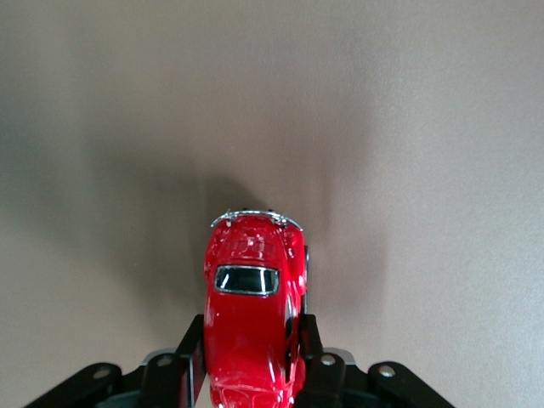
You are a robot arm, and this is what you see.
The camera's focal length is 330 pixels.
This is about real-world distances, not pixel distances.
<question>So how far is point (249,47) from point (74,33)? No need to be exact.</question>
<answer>8cm.</answer>
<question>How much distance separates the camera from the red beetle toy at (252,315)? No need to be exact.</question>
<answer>13cm.</answer>
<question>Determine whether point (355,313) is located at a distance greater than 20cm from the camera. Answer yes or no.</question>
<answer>No.</answer>
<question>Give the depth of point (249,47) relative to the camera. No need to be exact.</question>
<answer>13cm.</answer>
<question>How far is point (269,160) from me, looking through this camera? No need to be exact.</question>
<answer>14cm.</answer>
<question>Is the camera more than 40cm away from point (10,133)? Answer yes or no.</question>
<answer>No.</answer>
